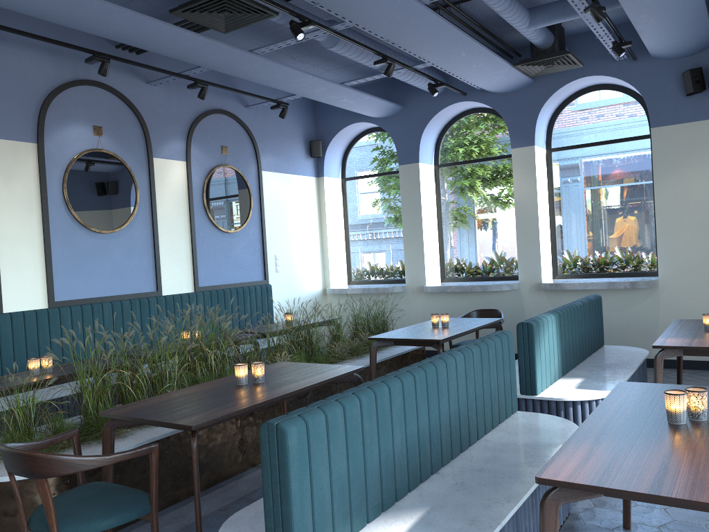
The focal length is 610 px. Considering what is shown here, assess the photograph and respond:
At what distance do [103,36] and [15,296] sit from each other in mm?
2395

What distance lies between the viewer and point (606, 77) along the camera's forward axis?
282 inches

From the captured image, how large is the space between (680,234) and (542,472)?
18.8ft

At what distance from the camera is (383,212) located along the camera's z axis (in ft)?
30.6

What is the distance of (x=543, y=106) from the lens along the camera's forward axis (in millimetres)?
7477

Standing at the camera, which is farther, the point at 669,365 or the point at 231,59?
the point at 669,365

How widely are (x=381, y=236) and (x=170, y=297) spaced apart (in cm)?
363

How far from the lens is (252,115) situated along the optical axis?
8.17 meters

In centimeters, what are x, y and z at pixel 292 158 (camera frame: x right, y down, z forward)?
(-89, -154, 885)

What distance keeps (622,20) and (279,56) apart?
3.93 m

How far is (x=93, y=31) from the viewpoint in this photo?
492 centimetres

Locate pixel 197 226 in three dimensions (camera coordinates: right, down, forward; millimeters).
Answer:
(-1862, -464, 7291)

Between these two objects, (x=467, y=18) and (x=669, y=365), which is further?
(x=669, y=365)

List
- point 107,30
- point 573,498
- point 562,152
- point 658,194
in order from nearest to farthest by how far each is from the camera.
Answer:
point 573,498, point 107,30, point 658,194, point 562,152

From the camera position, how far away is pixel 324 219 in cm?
933

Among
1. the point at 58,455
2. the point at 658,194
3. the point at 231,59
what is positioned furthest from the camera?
the point at 658,194

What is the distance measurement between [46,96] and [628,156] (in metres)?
6.43

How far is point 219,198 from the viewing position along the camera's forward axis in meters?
7.59

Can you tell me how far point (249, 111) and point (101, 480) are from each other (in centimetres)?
574

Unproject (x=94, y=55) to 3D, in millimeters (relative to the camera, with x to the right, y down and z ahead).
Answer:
(-2357, -1911, 5567)

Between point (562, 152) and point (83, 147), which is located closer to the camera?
point (83, 147)

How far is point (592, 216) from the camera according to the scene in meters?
7.69

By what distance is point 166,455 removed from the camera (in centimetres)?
374
